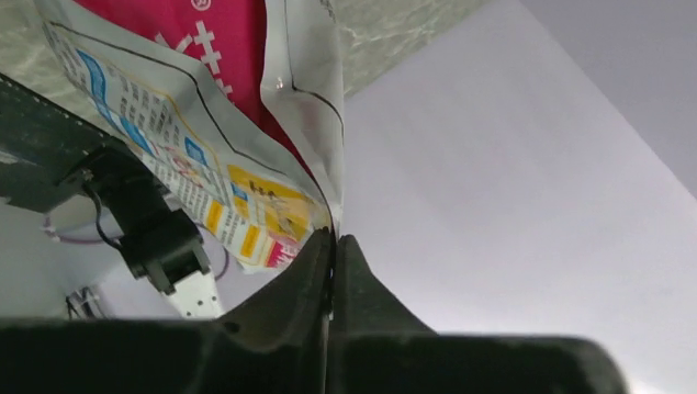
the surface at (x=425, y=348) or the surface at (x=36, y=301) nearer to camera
the surface at (x=425, y=348)
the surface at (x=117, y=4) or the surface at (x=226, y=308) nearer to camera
the surface at (x=117, y=4)
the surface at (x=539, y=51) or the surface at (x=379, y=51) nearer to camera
the surface at (x=379, y=51)
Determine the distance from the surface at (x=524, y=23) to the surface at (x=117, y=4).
~926 mm
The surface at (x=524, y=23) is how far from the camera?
~925 mm
